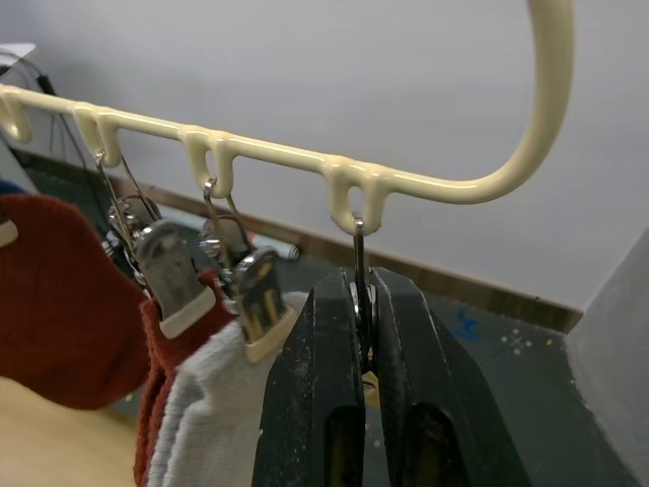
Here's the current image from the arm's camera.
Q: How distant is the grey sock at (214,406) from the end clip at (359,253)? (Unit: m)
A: 0.067
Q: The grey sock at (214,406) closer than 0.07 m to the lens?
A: no
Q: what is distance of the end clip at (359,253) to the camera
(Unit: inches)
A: 4.1
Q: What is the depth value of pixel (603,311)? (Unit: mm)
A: 865
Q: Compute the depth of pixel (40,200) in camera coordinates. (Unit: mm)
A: 183
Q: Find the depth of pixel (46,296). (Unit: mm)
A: 194
